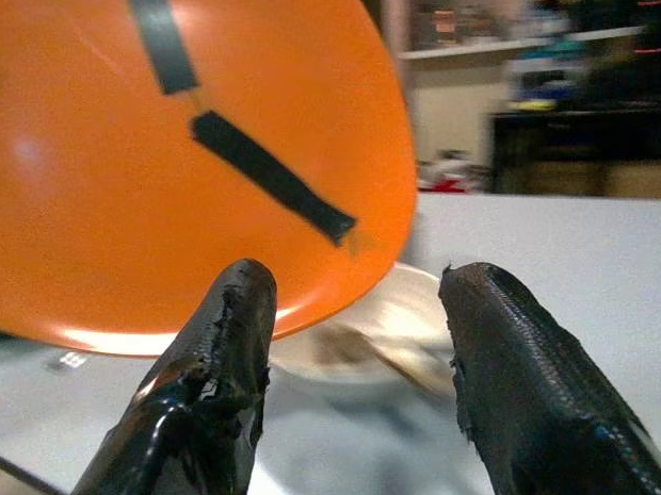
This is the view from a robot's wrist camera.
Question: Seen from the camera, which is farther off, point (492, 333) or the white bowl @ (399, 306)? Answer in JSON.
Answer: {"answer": "white bowl @ (399, 306)"}

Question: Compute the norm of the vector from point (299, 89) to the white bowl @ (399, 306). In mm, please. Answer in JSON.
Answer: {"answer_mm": 202}

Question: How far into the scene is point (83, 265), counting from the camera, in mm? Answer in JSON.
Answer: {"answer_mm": 182}

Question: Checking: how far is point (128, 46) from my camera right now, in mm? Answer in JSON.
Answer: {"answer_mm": 186}

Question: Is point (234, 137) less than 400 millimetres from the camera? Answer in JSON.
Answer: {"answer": true}

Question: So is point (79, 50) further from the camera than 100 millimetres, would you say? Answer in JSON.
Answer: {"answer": true}

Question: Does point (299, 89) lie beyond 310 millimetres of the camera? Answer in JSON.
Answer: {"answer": false}

